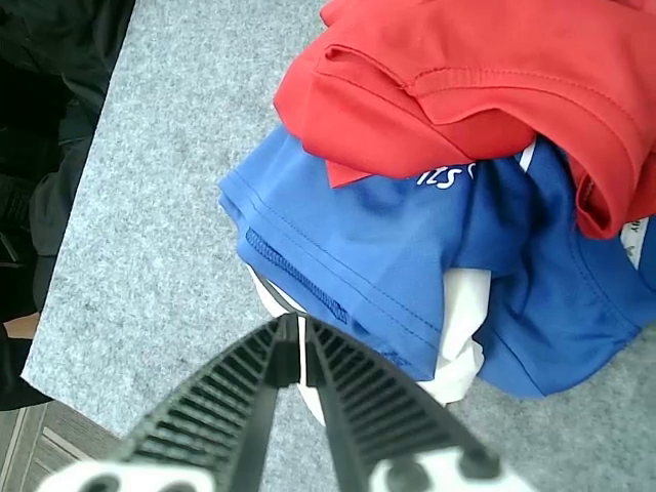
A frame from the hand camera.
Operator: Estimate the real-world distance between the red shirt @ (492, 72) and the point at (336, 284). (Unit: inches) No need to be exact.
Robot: About 5 inches apart.
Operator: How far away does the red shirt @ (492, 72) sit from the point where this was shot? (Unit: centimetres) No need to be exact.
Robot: Roughly 20 centimetres from the viewpoint.
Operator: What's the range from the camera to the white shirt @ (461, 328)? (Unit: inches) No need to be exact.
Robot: 8 inches from the camera.
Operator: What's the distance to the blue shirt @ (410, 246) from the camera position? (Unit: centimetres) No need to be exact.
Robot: Roughly 20 centimetres.
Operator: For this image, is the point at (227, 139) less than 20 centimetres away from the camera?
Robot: no
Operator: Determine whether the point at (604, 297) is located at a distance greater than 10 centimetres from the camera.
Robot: yes
